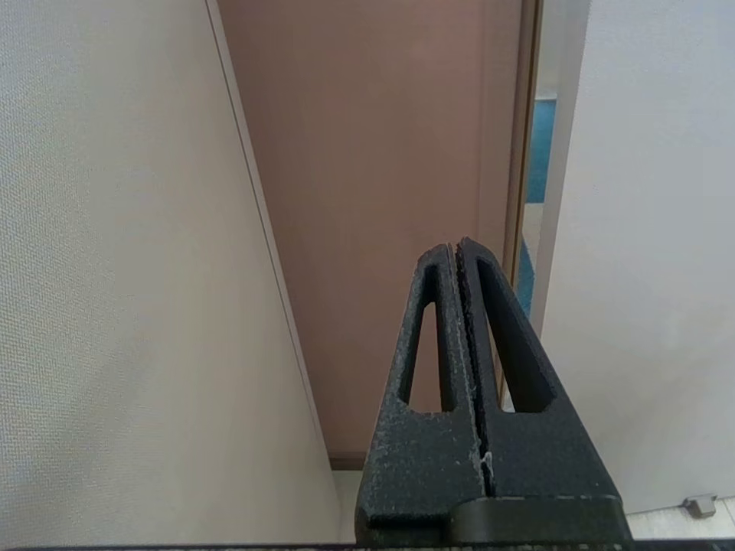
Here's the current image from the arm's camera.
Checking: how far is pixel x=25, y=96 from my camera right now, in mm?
Around 220 millimetres.
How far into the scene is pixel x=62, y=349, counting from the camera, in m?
0.230 metres or so.
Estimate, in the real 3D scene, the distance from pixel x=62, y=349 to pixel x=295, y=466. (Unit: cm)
Somewhere around 42.6 centimetres.
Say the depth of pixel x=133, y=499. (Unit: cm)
It's about 27.5 centimetres away.
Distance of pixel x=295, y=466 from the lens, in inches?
Around 23.8 inches.
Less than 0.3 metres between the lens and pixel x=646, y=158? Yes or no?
no
